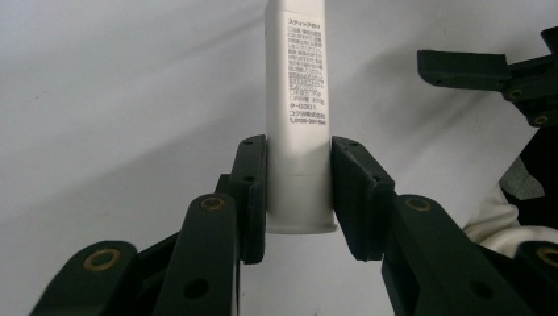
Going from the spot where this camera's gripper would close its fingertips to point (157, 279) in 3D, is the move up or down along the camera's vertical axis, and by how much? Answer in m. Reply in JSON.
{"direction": "down", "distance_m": 0.025}

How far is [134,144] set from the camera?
0.12 metres

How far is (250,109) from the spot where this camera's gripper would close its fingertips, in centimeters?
5.2

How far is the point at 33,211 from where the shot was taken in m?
0.11

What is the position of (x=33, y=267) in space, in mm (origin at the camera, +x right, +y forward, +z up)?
(-92, 106, -41)

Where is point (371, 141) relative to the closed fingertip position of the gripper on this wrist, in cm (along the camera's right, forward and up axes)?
(4.8, 6.8, 1.2)

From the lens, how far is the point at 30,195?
0.11 meters

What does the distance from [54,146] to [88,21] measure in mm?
56

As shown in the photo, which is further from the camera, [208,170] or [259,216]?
[208,170]

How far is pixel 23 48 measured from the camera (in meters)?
0.11

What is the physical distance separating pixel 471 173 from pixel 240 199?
0.701 feet

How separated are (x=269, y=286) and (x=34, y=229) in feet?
0.33

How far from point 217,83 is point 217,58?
13 mm

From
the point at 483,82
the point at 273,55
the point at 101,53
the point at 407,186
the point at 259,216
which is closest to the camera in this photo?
the point at 259,216

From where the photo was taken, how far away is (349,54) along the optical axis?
18.1cm

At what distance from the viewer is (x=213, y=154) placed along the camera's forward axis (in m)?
0.14

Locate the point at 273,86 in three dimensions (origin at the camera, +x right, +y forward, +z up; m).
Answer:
(-0.002, 0.101, 0.026)

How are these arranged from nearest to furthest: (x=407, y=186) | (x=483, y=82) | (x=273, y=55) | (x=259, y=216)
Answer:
(x=259, y=216) < (x=273, y=55) < (x=483, y=82) < (x=407, y=186)

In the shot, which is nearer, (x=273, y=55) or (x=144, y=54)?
(x=273, y=55)

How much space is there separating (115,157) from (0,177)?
0.04m

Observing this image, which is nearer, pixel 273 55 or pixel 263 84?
pixel 273 55

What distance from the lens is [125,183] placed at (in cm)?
12.2

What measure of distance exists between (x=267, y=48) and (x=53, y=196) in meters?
0.10

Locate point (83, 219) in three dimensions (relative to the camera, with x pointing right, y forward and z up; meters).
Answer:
(-0.079, 0.114, -0.025)

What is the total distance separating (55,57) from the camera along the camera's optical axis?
0.12 meters

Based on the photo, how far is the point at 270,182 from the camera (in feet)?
0.32

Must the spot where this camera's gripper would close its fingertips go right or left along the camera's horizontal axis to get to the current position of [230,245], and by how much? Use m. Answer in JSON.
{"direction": "left", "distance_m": 0.020}
